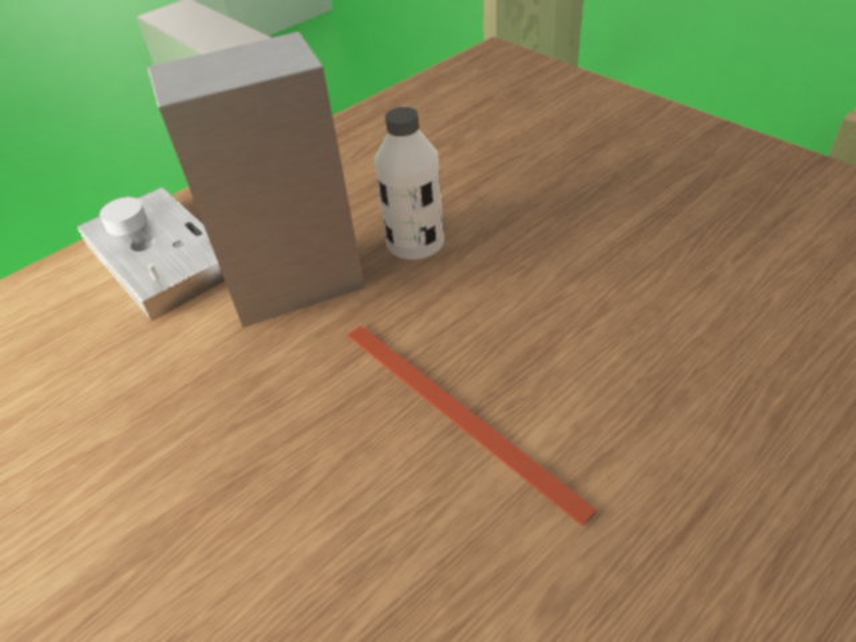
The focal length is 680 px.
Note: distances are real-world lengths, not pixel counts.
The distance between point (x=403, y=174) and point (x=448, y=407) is 220 mm.
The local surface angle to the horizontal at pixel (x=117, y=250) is 0 deg.
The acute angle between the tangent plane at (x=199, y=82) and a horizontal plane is 0 deg.
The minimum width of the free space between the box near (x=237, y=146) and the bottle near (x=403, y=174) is 41 mm.
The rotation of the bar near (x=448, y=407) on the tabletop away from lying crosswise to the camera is 47 deg.
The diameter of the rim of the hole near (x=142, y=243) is 25 mm.
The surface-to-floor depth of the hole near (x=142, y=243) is 8 mm.
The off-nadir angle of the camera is 45 deg.
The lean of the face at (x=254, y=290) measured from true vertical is 0 deg.
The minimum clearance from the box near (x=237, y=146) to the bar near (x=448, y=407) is 50 mm.
